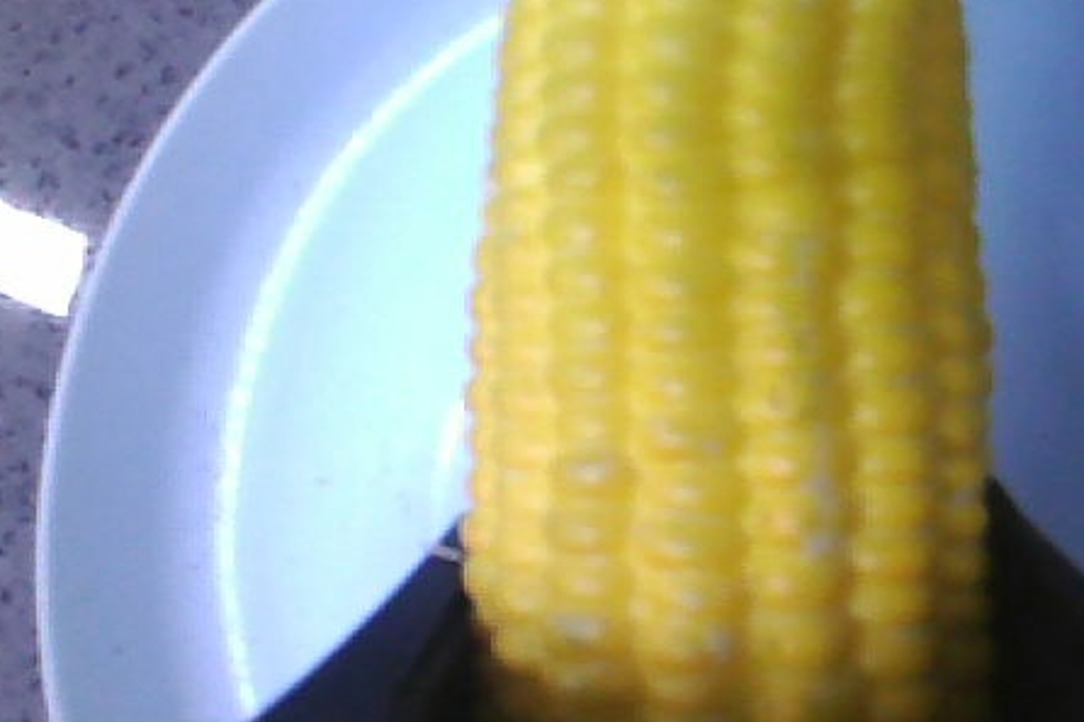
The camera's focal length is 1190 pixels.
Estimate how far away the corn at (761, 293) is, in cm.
9.8
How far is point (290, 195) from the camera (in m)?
0.170
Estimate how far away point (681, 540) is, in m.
0.088
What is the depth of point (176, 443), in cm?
16.8
